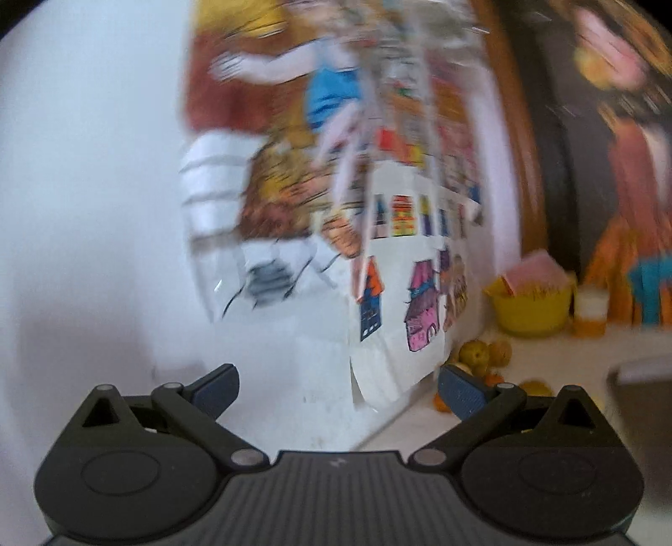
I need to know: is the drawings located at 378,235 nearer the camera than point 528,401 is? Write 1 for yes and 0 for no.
0
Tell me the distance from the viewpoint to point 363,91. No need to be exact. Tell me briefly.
Around 29 cm.
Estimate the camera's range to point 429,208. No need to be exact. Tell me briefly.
It's 38 cm away.
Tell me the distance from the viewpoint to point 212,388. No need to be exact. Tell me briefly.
About 11 cm from the camera.
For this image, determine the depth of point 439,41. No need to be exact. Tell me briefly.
47 cm, roughly.
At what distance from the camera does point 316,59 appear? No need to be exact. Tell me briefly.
It's 24 cm away.
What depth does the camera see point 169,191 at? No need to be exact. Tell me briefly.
That's 16 cm.
